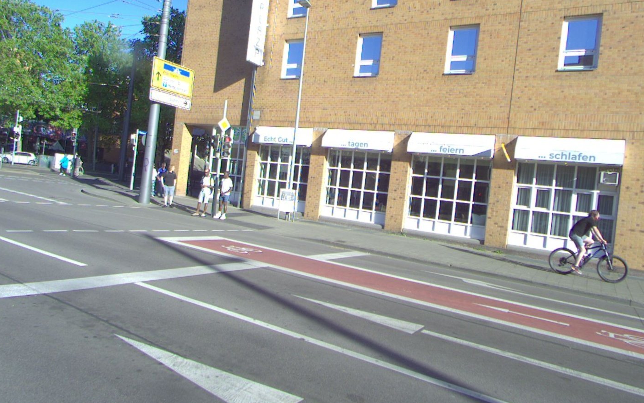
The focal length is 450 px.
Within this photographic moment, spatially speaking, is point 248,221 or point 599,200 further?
point 248,221

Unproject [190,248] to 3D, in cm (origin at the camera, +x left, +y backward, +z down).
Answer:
(279, -962, 96)

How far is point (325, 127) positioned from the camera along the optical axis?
19709mm

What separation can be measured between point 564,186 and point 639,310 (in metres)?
6.69

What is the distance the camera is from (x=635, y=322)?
8.04 m

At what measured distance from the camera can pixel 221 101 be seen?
23.1 m

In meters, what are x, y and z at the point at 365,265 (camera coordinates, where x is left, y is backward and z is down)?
(-1.00, -10.52, 1.43)

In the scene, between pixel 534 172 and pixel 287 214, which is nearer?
pixel 534 172

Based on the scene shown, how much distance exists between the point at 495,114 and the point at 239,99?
40.4 feet

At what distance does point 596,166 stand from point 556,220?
6.81 feet

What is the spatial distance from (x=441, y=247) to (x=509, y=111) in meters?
5.22

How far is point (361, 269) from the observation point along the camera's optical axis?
1002 centimetres

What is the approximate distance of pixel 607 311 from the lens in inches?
345

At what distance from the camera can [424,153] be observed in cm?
1702

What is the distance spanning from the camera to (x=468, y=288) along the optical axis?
9.39 metres

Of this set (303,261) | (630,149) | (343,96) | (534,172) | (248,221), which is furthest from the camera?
(343,96)

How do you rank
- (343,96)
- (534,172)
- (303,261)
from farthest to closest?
(343,96), (534,172), (303,261)

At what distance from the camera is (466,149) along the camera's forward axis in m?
16.2

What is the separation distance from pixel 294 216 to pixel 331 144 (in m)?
3.34

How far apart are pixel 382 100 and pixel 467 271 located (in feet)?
28.8

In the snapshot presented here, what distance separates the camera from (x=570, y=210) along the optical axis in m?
18.1

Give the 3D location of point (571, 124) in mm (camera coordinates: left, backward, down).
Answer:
(-8225, -14851, -2436)

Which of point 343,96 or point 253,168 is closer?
point 343,96
